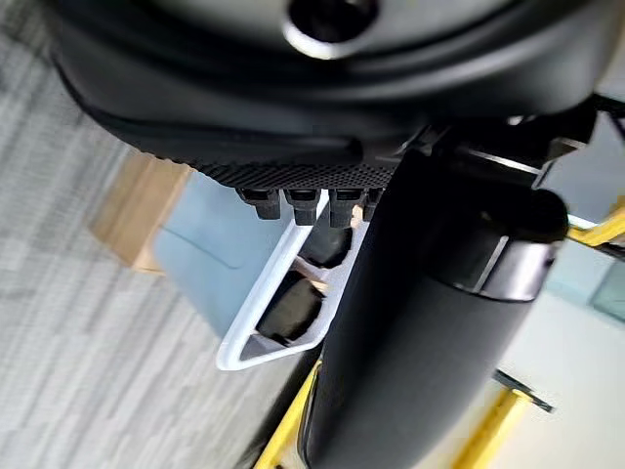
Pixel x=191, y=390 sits 121.2 centimetres from the camera.
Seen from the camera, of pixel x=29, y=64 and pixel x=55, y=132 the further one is pixel x=55, y=132.
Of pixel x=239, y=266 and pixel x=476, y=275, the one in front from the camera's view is pixel x=476, y=275.
